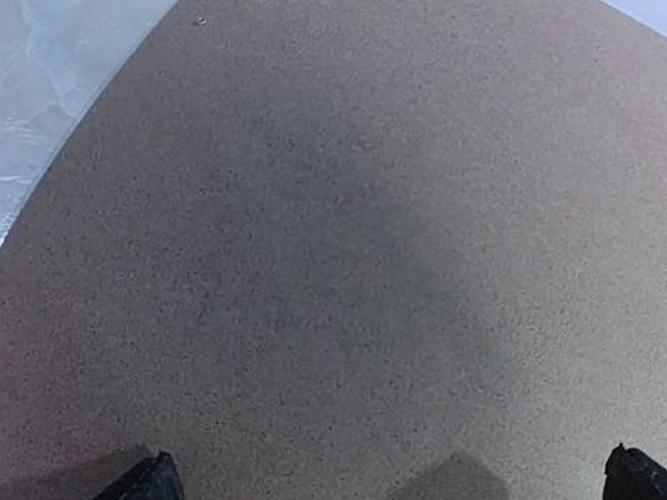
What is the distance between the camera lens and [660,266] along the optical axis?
0.497 ft

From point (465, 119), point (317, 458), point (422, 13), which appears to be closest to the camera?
point (317, 458)

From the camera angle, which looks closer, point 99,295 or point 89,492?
point 89,492

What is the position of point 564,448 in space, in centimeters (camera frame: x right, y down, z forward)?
(6.0, 5.4, 12.0)

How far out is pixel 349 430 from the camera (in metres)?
0.114

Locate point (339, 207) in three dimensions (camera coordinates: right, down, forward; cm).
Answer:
(0.2, -1.2, 13.9)

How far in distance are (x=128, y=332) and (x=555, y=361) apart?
0.367ft

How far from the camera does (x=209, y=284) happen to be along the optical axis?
125 millimetres

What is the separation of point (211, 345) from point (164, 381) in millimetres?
14

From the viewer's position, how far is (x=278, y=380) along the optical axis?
117 mm

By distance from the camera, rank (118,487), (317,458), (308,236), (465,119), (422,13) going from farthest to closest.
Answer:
(422,13)
(465,119)
(308,236)
(317,458)
(118,487)

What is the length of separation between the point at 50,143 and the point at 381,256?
98 millimetres

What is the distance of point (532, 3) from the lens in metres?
0.202

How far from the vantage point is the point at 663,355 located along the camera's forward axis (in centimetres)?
13.7

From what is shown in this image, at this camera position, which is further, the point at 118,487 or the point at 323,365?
the point at 323,365

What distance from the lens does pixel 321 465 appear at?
0.110 metres

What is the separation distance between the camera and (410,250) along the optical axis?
13.8 cm

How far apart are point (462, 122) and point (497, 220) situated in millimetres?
37

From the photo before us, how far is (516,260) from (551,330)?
2.3 cm

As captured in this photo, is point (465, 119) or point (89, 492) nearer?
point (89, 492)

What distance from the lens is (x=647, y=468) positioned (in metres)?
0.076

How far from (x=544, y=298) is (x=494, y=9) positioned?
12.9 centimetres

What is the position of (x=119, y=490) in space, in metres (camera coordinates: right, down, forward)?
(-0.040, 0.044, 0.082)
